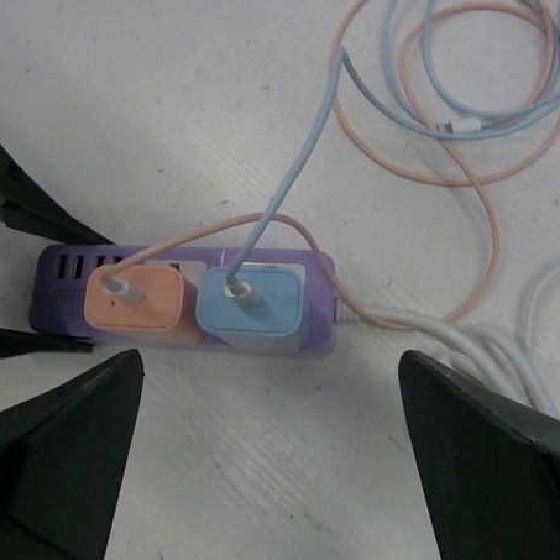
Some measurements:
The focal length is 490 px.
(1) Splitting the image with a vertical line between the purple power strip and the blue charger, is the purple power strip in the right or left part?
Solution: left
(2) Which direction, right or left from the camera's perspective, does the purple power strip travel if someone pushes it directly away from the blue charger?
Solution: left
